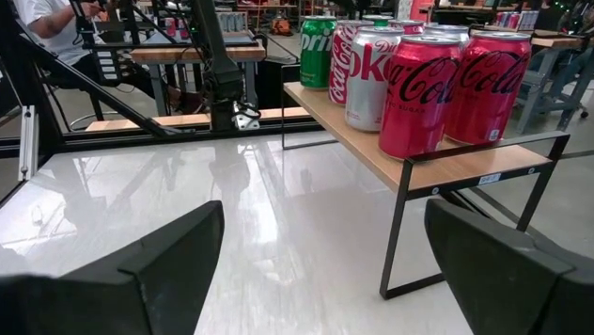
Estimate the real-world distance between pixel [279, 179] and pixel [363, 114]. (Unit: centimetres) No need to be exact.
Answer: 25 cm
Estimate the real-world distance between pixel [504, 218] and pixel [145, 307]. (Unit: centimetres) No need to be exact.
Answer: 53 cm
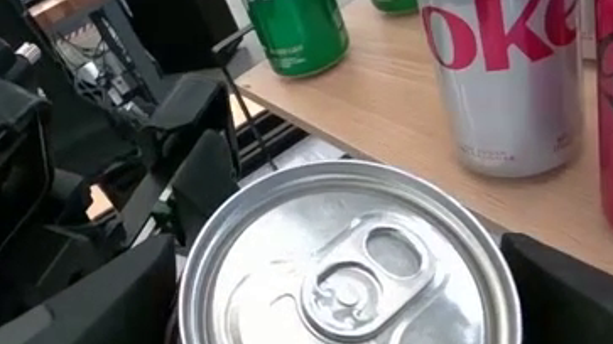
Estimate the real-world distance between pixel [563, 164] and pixel [208, 231]. (Unit: centimetres) No need to be exact.
Answer: 23 cm
Estimate the real-world distance between pixel [578, 171] and pixel [178, 317]. (Unit: centimetres) No need to be exact.
Answer: 24 cm
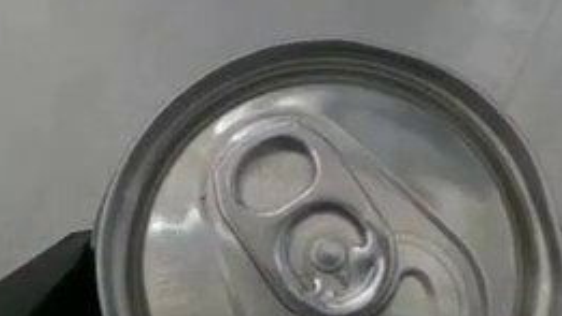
Estimate the real-world distance between pixel [95, 78] and pixel [229, 22]. (Unit: centimetres) No need to be exact.
Answer: 5 cm
Estimate the real-world distance between pixel [436, 52] and pixel [65, 82]. (Unit: centimetres) No need to be exact.
Answer: 12 cm
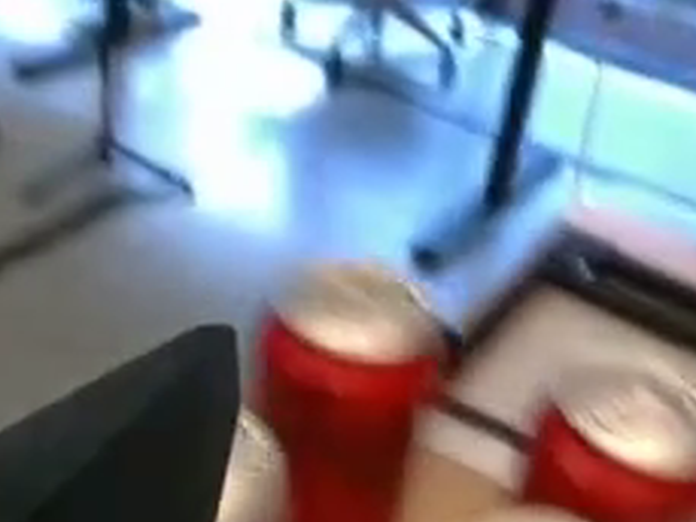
Estimate the real-world distance between pixel [180, 71] and pixel [481, 47]. (Unit: centimetres) No need to be exact.
Answer: 110 cm
Estimate the real-world distance between pixel [120, 441] and pixel [618, 95]. (Unit: centimetres) No need to be exact.
Answer: 325 cm
